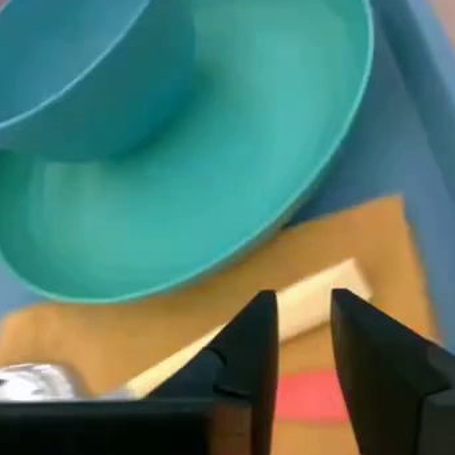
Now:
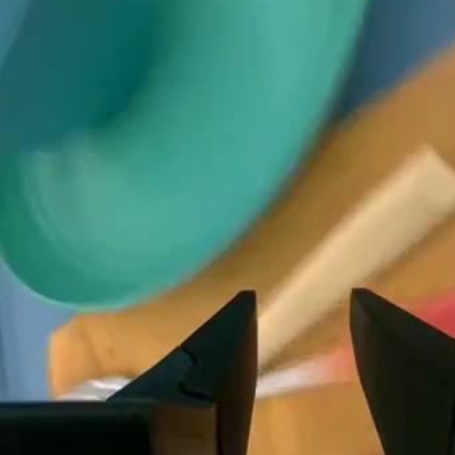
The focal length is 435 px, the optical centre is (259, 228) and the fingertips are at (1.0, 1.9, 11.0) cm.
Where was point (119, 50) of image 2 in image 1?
[154, 108]
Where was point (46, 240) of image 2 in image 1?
[31, 233]
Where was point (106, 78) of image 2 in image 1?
[135, 124]
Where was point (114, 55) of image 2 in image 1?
[148, 111]
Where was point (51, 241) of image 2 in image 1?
[35, 235]
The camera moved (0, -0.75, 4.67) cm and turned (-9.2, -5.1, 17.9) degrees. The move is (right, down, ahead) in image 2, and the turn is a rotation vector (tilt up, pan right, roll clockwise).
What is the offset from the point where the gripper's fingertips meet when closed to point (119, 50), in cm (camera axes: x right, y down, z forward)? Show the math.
Same point in image 1: (154, 108)
Lens distortion: small
With the camera's turn undone = (154, 108) rotated by (9.2, 5.1, -17.9) degrees = (146, 68)
Shift in x = 146 − 119 = 27 px
Pixels from centre = 146 − 259 = -113 px
Depth = (focal length × move right − pixels from centre × move ahead) ÷ shift = (435 × 0 − (-113) × 4.67) ÷ 27 = (0 − (-527.71)) ÷ 27 = 527.71 ÷ 27 = 19.5 cm
Right of the camera = (x − centre x) × depth ÷ focal length = (119 − 259) × 19.5 ÷ 435 = -6.3 cm
Down from the camera = (y − centre y) × depth ÷ focal length = (50 − 228) × 19.5 ÷ 435 = -8.0 cm
Offset = (right, down, depth) − fingertips = (-6.3, -8.0, 19.5) − (1.0, 1.9, 11.0) = (-7.3, -9.9, 8.5) cm
Is that point where the fingertips would close? no
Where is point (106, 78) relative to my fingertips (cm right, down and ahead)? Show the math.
Same point in image 1: (135, 124)
Lens distortion: small
With the camera's turn undone = (135, 124) rotated by (9.2, 5.1, -17.9) degrees = (134, 90)
Shift in x = 134 − 106 = 28 px
Pixels from centre = 134 − 259 = -125 px
Depth = (focal length × move right − pixels from centre × move ahead) ÷ shift = (435 × 0 − (-125) × 4.67) ÷ 28 = (0 − (-583.75)) ÷ 28 = 583.75 ÷ 28 = 20.8 cm
Right of the camera = (x − centre x) × depth ÷ focal length = (106 − 259) × 20.8 ÷ 435 = -7.3 cm
Down from the camera = (y − centre y) × depth ÷ focal length = (78 − 228) × 20.8 ÷ 435 = -7.2 cm
Offset = (right, down, depth) − fingertips = (-7.3, -7.2, 20.8) − (1.0, 1.9, 11.0) = (-8.3, -9.1, 9.8) cm
Is that point where the fingertips would close? no
